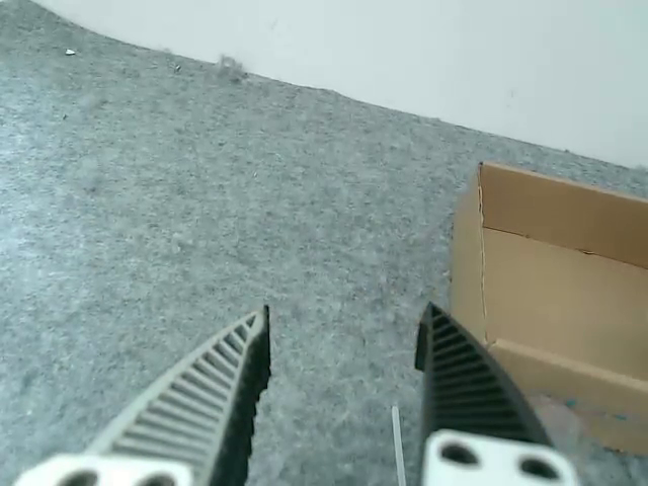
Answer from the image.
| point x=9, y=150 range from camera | 38.7cm |
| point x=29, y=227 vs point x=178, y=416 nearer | point x=178, y=416 |
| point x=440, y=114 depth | 54.8cm |
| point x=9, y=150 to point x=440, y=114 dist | 44.4cm |
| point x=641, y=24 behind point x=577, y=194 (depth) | 5.7cm |
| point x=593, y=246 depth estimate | 40.1cm |
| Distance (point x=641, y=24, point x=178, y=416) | 53.5cm |
